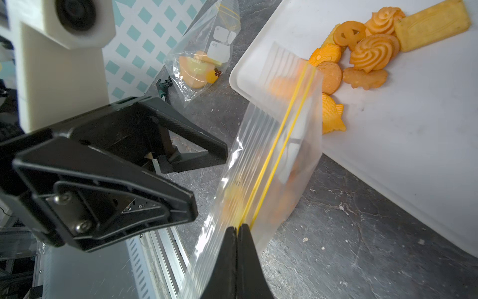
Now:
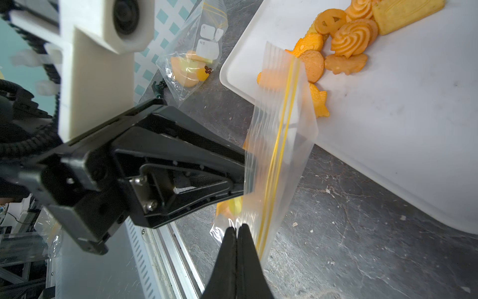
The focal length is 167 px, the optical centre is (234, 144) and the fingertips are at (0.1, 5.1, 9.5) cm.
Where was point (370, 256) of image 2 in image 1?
[385, 279]
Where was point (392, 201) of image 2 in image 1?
[410, 223]
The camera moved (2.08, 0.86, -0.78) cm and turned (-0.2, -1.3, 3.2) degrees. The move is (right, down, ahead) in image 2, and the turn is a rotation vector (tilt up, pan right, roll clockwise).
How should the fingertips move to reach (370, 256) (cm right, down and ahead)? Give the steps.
Match in image 1: (385, 279)
Lens distortion: small
With the camera's turn undone = (385, 279) rotated by (0.2, 1.3, -3.2) degrees = (399, 272)
Disparity in x = 399 - 370 = 29 px
Pixels from centre = 399 - 234 = 165 px
Depth = (focal length * move right - pixels from centre * move ahead) / disparity = (167 * 2.08 - 165 * (-0.78)) / 29 = (347.36 - (-128.7)) / 29 = 476.06 / 29 = 16.4 cm
Right of the camera: about 13.3 cm
Down from the camera: about 10.2 cm
Offset = (right, down, depth) - fingertips = (13.3, 10.2, 16.4) - (0.1, 5.1, 9.5) = (13.2, 5.1, 6.9) cm
Would closing now pinch that exact spot? no
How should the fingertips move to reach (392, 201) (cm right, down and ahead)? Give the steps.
Match in image 1: (410, 223)
Lens distortion: small
With the camera's turn undone = (410, 223) rotated by (0.2, 1.3, -3.2) degrees = (422, 214)
Disparity in x = 422 - 392 = 30 px
Pixels from centre = 422 - 234 = 188 px
Depth = (focal length * move right - pixels from centre * move ahead) / disparity = (167 * 2.08 - 188 * (-0.78)) / 30 = (347.36 - (-146.64)) / 30 = 494 / 30 = 16.5 cm
Right of the camera: about 15.6 cm
Down from the camera: about 5.2 cm
Offset = (right, down, depth) - fingertips = (15.6, 5.2, 16.5) - (0.1, 5.1, 9.5) = (15.5, 0.1, 7.0) cm
Would closing now pinch that exact spot? no
